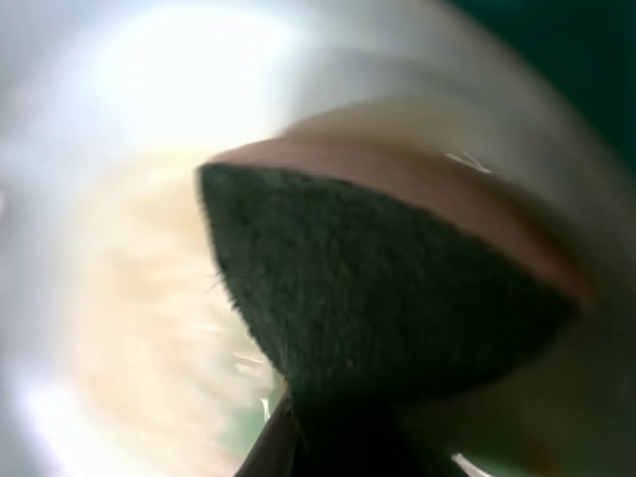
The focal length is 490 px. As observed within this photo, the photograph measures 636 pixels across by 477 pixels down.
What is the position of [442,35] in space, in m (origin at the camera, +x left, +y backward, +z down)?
(-0.019, -0.073, -0.031)

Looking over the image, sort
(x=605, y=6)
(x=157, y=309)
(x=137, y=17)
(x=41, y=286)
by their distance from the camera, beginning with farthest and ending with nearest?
(x=41, y=286), (x=157, y=309), (x=137, y=17), (x=605, y=6)

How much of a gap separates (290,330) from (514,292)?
0.110 feet

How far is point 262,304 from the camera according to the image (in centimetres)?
7.8

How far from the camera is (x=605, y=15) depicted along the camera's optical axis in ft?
0.23

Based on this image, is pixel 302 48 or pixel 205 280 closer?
pixel 302 48

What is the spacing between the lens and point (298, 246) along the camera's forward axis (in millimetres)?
74

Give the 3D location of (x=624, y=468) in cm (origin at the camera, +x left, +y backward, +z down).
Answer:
(-5.1, -8.0, 3.8)

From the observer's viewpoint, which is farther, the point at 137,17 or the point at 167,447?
the point at 167,447

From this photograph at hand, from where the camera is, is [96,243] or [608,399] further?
[96,243]

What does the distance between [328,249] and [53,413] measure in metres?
0.12

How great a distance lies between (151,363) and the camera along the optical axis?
0.394 feet

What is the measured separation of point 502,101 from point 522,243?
2.1 centimetres

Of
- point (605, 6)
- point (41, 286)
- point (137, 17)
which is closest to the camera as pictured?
point (605, 6)

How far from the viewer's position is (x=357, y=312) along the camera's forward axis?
72 millimetres

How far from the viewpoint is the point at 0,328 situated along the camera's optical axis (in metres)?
0.15

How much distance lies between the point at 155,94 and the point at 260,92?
0.92 inches

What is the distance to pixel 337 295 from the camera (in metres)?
0.07

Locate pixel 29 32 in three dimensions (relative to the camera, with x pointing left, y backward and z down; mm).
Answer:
(64, -108, -46)

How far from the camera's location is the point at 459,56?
0.07 meters

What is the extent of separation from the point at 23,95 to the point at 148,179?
4.6cm

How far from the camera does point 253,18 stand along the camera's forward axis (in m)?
0.08
